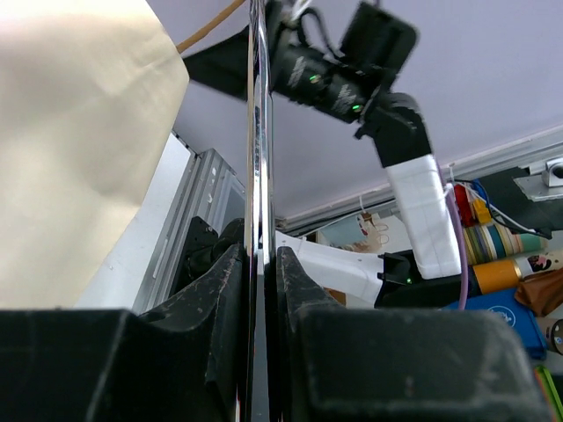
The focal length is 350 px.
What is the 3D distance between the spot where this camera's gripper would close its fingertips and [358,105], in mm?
286

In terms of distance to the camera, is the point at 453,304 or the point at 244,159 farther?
the point at 244,159

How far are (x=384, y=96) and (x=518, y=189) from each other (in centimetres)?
54.7

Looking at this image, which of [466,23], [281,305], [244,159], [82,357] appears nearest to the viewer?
[82,357]

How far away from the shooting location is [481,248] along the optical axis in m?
2.42

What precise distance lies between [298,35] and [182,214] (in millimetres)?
397

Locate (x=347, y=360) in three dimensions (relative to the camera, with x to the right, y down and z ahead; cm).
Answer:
(0.6, 1.3, 3.1)

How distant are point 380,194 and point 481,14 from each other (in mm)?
393

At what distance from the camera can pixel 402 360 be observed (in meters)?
0.03

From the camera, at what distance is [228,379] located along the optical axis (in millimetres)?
88

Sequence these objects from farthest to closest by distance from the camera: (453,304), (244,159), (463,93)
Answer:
(244,159), (463,93), (453,304)

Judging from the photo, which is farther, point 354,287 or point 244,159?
point 244,159

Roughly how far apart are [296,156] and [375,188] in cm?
20.8

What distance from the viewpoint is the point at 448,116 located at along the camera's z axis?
683 millimetres

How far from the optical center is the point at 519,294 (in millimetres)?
2056

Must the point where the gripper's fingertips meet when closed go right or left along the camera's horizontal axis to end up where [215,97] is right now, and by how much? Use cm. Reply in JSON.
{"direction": "left", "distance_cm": 11.0}

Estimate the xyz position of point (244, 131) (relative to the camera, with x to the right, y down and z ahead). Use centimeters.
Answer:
(-6.5, -17.9, 74.7)

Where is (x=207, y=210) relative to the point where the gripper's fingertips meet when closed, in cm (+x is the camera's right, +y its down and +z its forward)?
(-13.2, -2.4, 55.3)

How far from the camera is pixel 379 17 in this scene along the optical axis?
1.091ft

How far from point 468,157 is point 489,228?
2.05m

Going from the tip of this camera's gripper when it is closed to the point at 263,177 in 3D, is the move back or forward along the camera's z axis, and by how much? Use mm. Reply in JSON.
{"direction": "back", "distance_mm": 18}

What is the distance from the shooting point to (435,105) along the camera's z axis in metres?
0.67

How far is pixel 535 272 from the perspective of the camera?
211.5 centimetres

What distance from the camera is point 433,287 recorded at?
459 millimetres

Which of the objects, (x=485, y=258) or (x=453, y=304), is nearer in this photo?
(x=453, y=304)

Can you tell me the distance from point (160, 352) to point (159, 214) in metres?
0.57

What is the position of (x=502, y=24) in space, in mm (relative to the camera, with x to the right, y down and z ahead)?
(370, -309, 555)
